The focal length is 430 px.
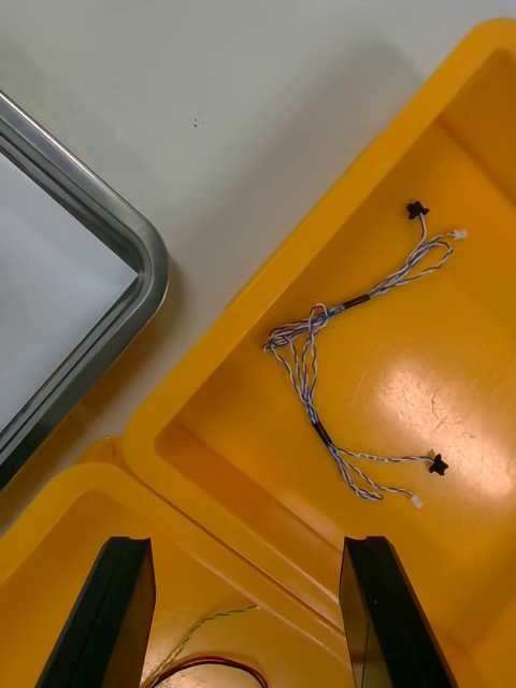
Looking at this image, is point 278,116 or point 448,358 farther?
point 448,358

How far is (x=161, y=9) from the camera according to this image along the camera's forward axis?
0.254 meters

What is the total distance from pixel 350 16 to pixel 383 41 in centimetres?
2.6

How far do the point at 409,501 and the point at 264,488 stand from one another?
10.7 cm

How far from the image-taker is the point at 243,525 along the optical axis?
0.225 meters

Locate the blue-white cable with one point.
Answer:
(311,406)

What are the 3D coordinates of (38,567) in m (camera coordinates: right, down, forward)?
(-0.137, 0.146, 0.274)

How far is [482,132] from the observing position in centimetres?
26.8

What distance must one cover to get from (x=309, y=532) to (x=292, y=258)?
0.186 m

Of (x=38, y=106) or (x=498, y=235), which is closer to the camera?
(x=38, y=106)

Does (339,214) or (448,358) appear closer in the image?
(339,214)

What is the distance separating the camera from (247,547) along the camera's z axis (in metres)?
0.226

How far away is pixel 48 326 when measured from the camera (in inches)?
10.30

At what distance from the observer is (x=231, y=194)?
0.271 meters

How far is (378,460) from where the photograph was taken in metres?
0.298

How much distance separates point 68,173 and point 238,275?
0.114 m

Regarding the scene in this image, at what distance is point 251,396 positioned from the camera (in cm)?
28.2

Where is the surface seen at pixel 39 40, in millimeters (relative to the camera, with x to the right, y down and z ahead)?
(-123, -179, 247)
